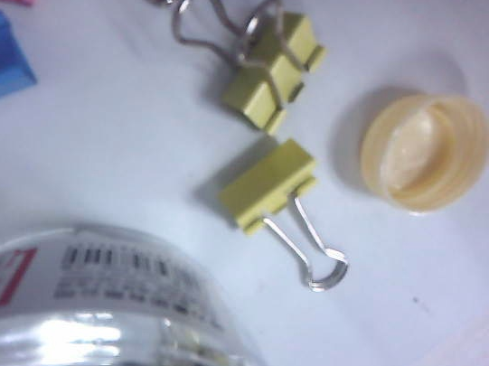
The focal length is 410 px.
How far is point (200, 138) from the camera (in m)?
0.109
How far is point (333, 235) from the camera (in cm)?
12.7
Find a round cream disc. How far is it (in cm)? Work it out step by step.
Location: (426, 153)
Opposite edges: (423, 93), (423, 211)
Size in the image = 211 - 93 = 118 px
Real size: about 3.3 cm
Depth = focal length * real size / size in the image = 410 * 3.3 / 118 = 11.5 cm
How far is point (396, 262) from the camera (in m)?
0.134
